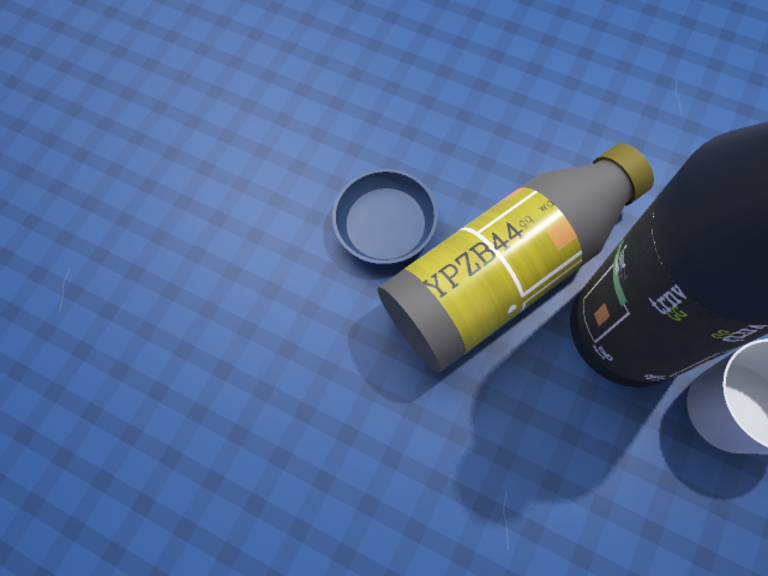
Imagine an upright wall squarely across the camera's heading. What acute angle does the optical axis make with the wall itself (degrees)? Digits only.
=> 20
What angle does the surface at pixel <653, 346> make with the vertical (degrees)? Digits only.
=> 0
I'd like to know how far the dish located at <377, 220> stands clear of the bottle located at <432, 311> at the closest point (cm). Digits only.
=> 1.0
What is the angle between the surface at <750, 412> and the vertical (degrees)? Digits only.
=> 90
